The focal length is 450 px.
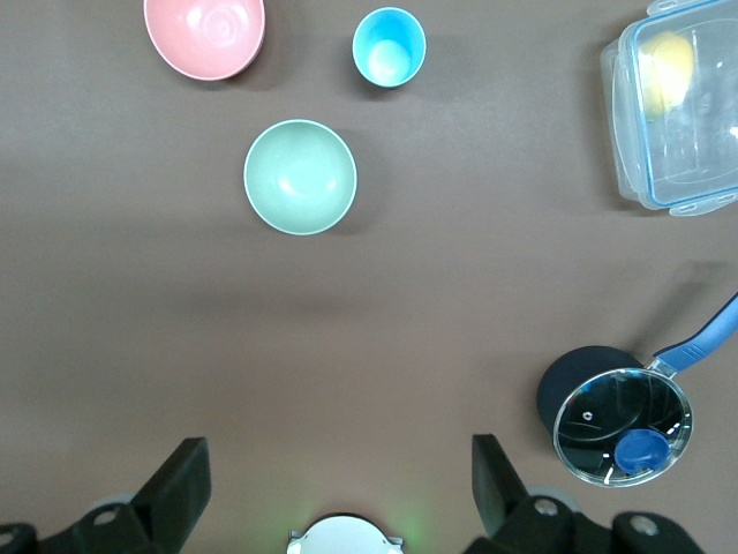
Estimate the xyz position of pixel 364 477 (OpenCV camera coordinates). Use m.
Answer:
(-0.011, 0.312, 0.700)

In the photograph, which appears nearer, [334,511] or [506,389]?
[506,389]

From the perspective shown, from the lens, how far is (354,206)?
59.4 centimetres

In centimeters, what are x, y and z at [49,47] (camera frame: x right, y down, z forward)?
(-40.4, -28.9, 55.4)

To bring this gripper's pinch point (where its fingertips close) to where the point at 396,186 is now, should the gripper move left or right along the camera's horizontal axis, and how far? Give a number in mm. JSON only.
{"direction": "right", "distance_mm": 42}

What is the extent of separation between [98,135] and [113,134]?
0.067 feet

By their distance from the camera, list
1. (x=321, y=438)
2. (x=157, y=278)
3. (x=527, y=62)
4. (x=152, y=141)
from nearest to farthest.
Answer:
1. (x=527, y=62)
2. (x=152, y=141)
3. (x=157, y=278)
4. (x=321, y=438)

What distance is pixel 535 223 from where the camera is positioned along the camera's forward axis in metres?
0.589

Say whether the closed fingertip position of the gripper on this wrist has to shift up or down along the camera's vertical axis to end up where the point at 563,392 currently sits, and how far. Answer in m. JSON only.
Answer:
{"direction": "down", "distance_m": 0.088}

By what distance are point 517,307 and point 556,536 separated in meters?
0.549

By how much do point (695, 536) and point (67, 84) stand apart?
1.124 meters

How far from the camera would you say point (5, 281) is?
0.640 meters

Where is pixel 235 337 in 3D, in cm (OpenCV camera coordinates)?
(-19.7, 8.5, 64.6)

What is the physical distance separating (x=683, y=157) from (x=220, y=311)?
636mm

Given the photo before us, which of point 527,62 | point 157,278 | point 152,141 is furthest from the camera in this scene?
point 157,278

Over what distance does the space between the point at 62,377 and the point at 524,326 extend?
0.692 m

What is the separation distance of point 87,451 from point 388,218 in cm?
60.7

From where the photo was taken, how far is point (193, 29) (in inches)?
21.13

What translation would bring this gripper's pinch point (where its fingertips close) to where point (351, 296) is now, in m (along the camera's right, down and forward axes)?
(-0.018, -0.036, 0.461)

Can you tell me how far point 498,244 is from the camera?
598 millimetres

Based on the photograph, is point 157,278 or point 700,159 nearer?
point 700,159

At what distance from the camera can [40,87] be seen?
56.6 centimetres

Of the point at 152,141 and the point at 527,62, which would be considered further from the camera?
the point at 152,141

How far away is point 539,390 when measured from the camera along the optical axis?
64.3cm

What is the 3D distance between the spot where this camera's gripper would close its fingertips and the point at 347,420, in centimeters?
53.4

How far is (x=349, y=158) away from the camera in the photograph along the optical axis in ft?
1.768

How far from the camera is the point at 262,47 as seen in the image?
1.800ft
